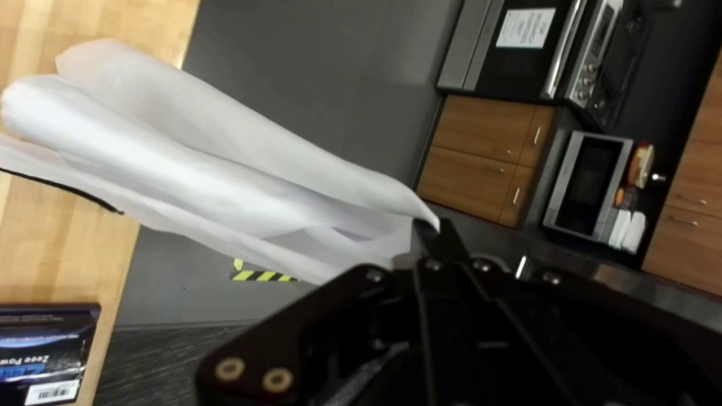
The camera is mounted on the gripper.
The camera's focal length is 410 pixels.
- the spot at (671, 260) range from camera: 1.7 m
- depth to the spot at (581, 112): 2.1 m
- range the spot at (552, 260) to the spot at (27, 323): 1.8 m
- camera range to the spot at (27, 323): 0.5 m
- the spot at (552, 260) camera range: 1.8 m
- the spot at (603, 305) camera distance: 0.1 m
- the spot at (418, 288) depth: 0.1 m
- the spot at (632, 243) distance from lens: 1.8 m
